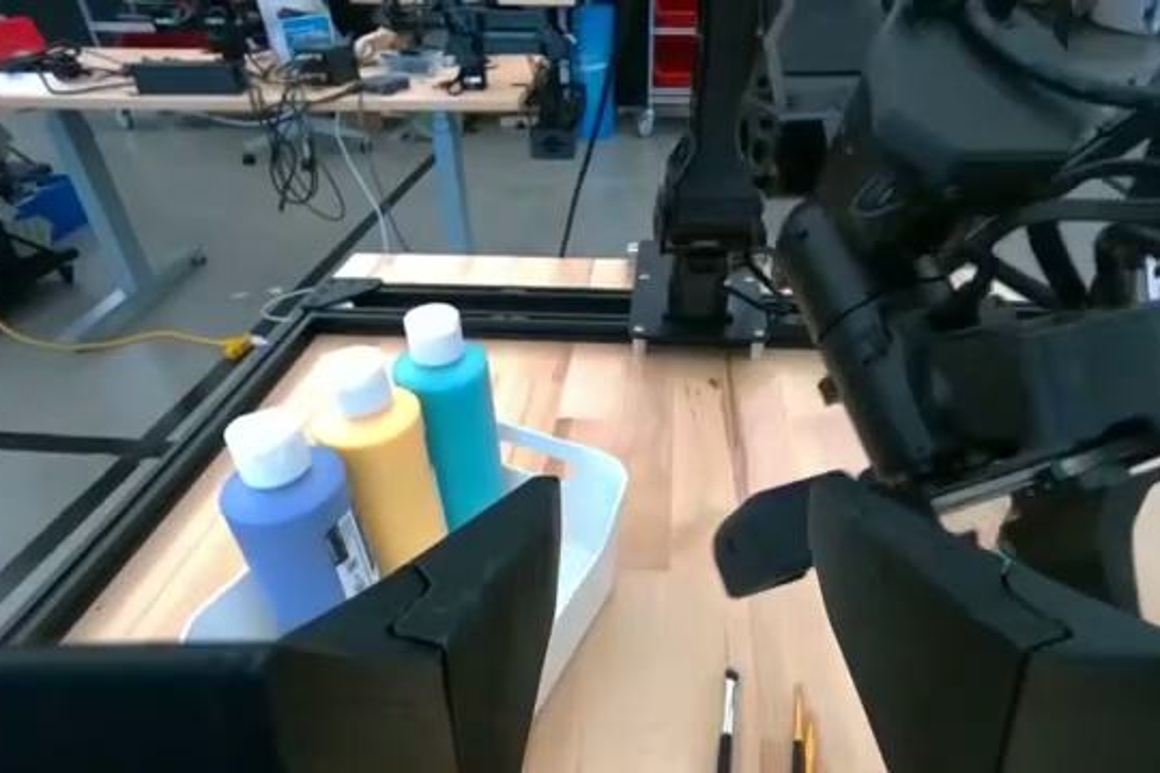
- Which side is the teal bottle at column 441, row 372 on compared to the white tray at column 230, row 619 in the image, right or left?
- right
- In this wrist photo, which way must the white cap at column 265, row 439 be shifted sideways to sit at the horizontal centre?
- right
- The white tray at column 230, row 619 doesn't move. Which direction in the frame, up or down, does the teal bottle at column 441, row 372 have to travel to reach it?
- down
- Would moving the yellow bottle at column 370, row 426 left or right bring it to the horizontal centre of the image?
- right
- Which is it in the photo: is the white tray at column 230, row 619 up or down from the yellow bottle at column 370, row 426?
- down
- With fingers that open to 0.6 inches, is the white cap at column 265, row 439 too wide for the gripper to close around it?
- yes
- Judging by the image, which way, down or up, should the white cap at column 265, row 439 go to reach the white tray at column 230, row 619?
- down
